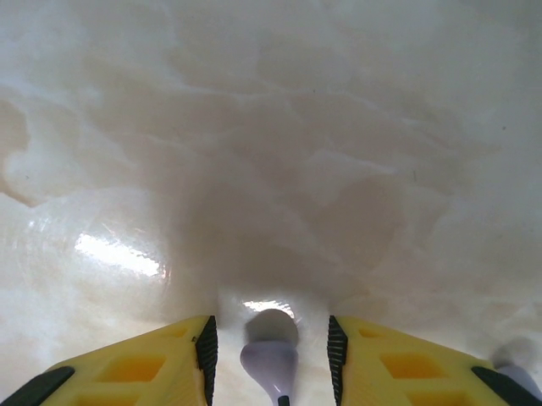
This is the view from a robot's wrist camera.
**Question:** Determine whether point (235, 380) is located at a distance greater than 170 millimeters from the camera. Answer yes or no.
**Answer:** no

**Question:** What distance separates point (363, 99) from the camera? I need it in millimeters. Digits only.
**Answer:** 78

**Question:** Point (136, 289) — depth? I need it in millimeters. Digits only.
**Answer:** 95

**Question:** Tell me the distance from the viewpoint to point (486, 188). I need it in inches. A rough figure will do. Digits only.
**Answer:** 3

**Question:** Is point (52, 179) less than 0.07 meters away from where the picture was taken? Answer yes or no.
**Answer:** no

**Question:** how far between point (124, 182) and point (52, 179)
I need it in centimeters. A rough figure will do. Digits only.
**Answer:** 2

